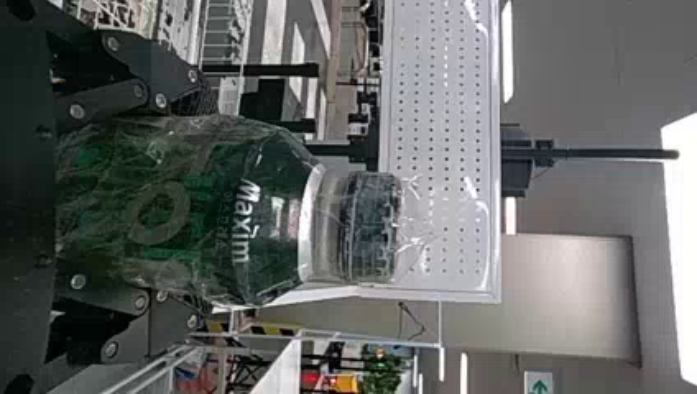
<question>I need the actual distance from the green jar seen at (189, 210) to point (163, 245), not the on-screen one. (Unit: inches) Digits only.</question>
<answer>0.5</answer>
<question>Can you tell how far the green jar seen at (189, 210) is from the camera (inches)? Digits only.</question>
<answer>4.0</answer>
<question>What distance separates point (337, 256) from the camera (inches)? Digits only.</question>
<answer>4.3</answer>
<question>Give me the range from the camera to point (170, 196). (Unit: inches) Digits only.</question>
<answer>4.1</answer>
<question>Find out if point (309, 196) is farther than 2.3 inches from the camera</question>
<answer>yes</answer>
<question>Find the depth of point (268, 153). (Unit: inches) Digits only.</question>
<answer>4.2</answer>
